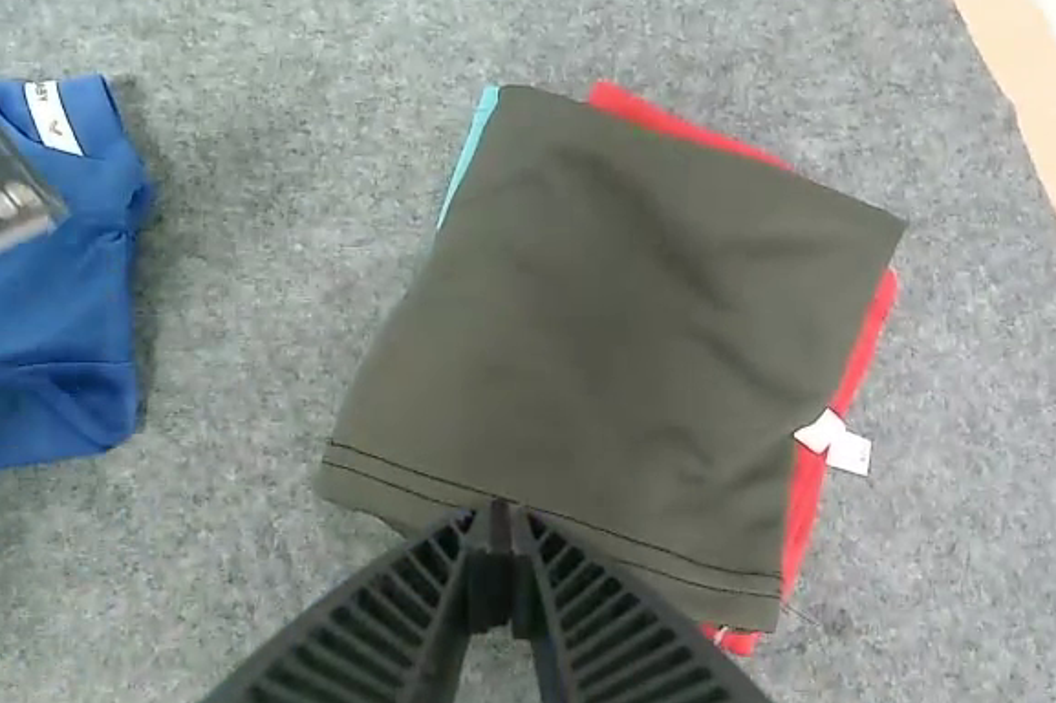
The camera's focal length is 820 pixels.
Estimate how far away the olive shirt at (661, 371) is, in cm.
28.4
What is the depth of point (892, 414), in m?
0.37
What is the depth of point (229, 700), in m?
0.09
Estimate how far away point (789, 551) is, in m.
0.28
